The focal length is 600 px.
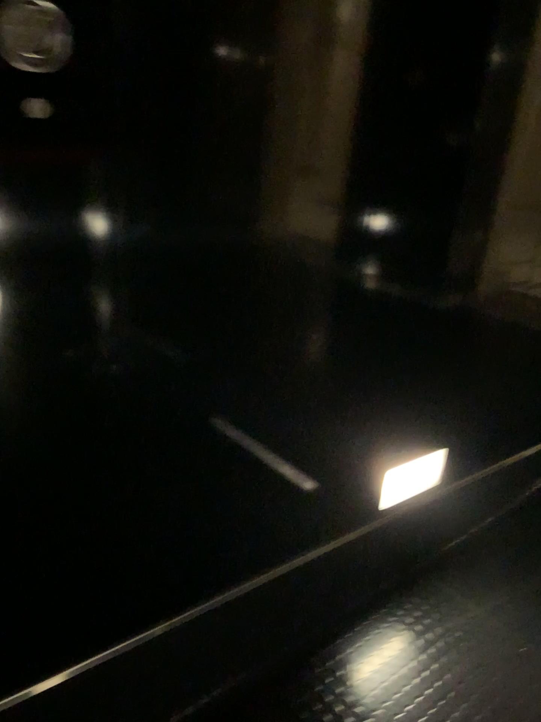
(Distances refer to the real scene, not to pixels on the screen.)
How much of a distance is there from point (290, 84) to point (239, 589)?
0.99 m

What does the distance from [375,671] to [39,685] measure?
0.77 meters

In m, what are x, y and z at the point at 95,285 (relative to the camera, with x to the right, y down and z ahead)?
(-0.24, -0.09, 0.82)

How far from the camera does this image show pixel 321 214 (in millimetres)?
1060

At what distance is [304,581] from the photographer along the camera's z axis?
1440mm

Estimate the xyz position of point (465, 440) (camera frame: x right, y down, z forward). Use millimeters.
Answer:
(580, 258, 1770)

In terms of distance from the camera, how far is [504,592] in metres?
1.68

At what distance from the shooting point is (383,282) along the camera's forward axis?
49.3 inches

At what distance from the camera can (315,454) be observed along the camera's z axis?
130cm

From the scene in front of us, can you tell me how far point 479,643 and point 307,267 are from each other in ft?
3.56

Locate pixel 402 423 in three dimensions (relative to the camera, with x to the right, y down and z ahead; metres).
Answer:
(0.34, 0.18, 1.50)

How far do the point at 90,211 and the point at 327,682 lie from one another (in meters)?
1.16

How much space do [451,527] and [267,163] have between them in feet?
4.58

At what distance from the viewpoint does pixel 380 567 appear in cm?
166

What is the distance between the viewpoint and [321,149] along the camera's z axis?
1.00 m

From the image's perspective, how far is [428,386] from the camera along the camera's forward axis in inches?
60.0

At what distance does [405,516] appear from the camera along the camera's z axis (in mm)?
1691
